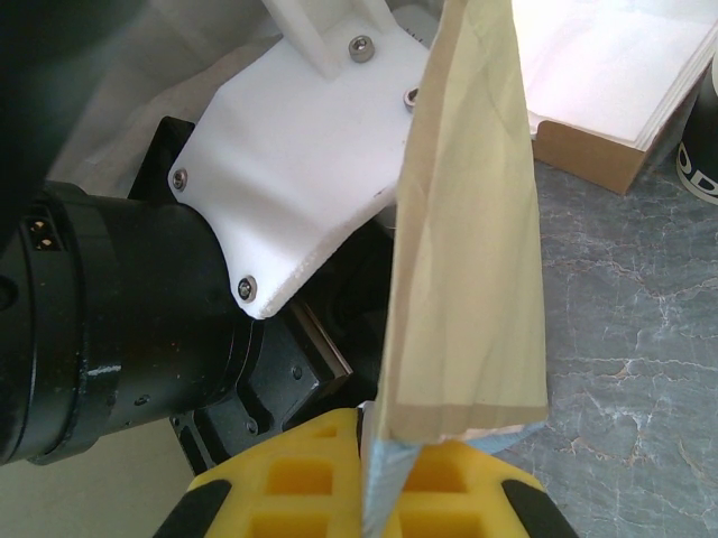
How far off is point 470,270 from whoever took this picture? approximately 7 centimeters
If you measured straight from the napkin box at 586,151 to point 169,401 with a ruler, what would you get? approximately 27 centimeters
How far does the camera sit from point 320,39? approximately 10 centimeters
